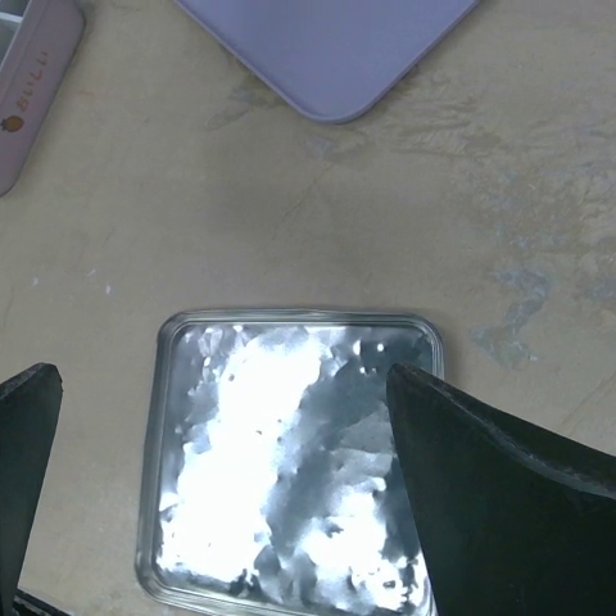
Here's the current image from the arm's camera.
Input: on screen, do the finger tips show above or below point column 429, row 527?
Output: Above
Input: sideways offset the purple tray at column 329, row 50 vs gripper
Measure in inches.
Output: Right: 2.8 in
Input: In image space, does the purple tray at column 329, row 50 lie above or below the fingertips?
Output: Above
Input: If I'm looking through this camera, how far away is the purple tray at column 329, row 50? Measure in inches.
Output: ~15.1 in
